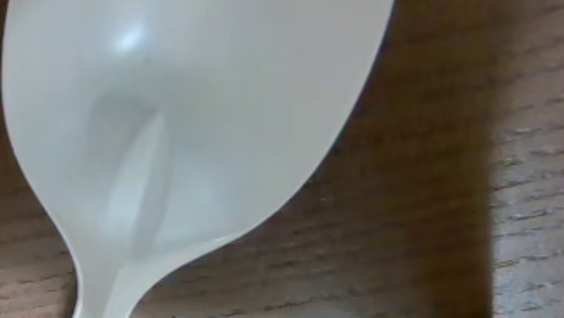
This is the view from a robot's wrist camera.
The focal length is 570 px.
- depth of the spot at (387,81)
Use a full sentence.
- Seen from the camera, the spot at (387,81) lies at a depth of 76 millimeters.
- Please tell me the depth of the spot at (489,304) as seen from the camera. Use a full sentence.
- The estimated depth of the spot at (489,304) from the camera is 97 millimeters.
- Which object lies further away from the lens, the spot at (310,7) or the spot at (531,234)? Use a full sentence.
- Out of the spot at (310,7) and the spot at (531,234), the one further from the camera is the spot at (531,234).
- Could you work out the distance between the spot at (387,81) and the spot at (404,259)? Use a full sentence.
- The distance from the spot at (387,81) to the spot at (404,259) is 29 millimeters.
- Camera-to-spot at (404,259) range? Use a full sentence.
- Relative to the camera, the spot at (404,259) sits at a depth of 90 millimeters.
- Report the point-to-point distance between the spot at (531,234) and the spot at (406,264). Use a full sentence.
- The straight-line distance between the spot at (531,234) and the spot at (406,264) is 18 millimeters.
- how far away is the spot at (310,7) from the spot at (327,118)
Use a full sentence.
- A straight line from the spot at (327,118) to the spot at (310,7) would be 14 millimeters long.
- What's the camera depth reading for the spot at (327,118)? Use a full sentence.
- From the lens, the spot at (327,118) is about 76 millimeters away.
